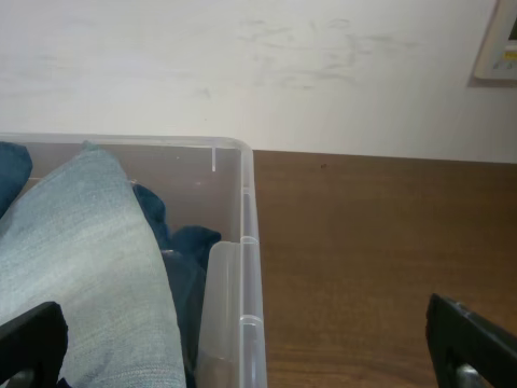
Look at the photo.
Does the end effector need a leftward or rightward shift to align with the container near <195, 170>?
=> left
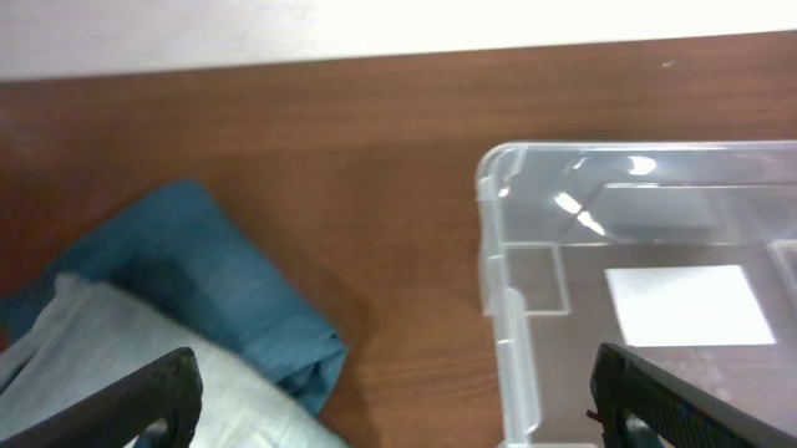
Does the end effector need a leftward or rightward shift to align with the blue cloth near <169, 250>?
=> left
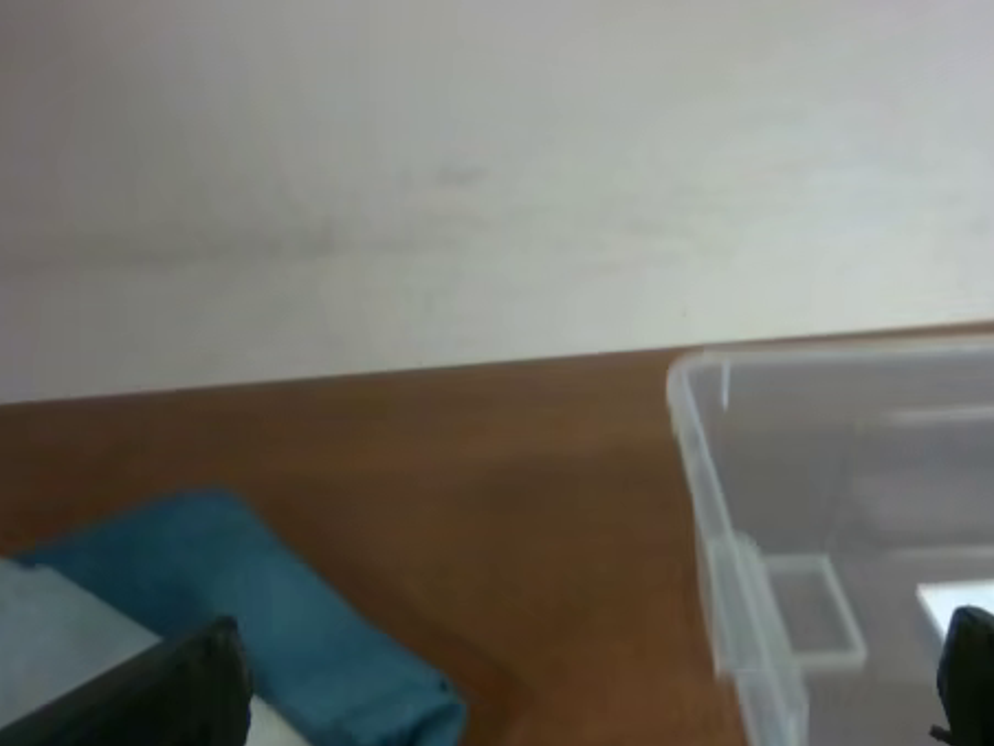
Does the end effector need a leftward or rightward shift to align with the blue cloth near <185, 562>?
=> left
